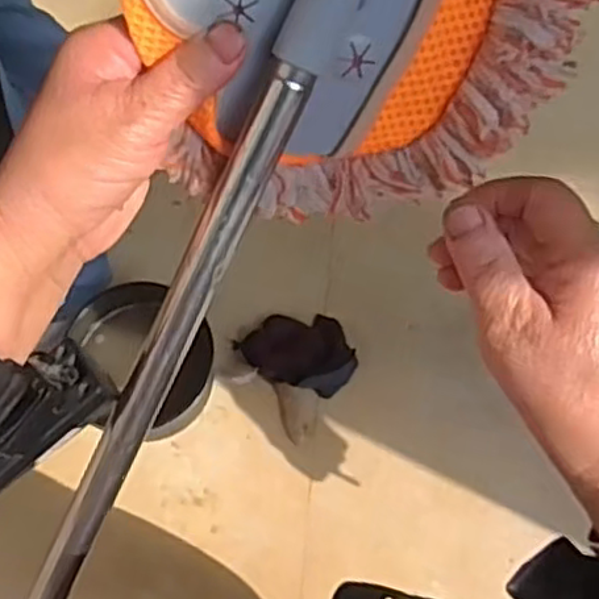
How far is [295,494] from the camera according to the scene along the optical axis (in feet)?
3.770

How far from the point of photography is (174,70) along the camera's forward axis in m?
0.284

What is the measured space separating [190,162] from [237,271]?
0.900 m

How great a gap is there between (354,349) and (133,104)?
94.4 cm

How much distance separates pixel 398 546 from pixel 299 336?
0.310 meters

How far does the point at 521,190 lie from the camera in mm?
331

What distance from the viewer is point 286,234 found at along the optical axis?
1212mm

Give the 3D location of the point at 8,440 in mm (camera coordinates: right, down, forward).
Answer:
(-114, 54, 316)

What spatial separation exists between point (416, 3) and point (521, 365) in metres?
0.139

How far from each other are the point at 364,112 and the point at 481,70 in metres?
0.047

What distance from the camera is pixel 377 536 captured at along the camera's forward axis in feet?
3.722

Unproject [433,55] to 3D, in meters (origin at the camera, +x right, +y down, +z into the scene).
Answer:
(0.051, -0.095, 0.321)

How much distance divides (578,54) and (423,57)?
4.279ft

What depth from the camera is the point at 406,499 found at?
1163mm

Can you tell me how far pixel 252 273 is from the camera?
121.8 centimetres

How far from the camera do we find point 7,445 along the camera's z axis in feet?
1.037

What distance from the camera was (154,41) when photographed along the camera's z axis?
0.291 m

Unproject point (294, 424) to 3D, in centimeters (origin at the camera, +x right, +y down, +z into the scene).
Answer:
(-1.2, 17.3, 118.2)
